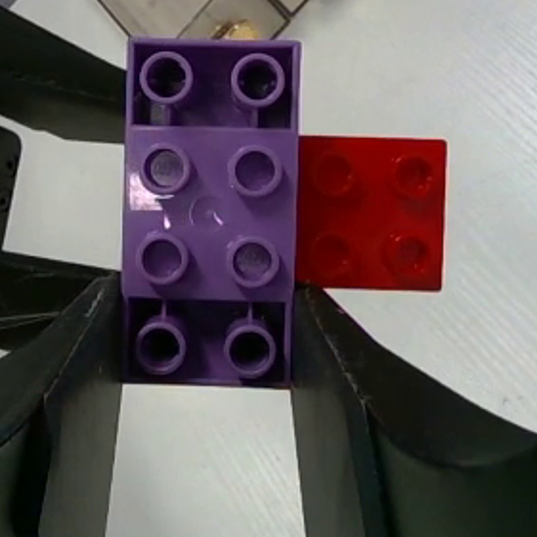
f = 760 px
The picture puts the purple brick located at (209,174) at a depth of 13.5cm.
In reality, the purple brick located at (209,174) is 3.1cm wide.
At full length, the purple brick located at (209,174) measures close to 6.2cm.
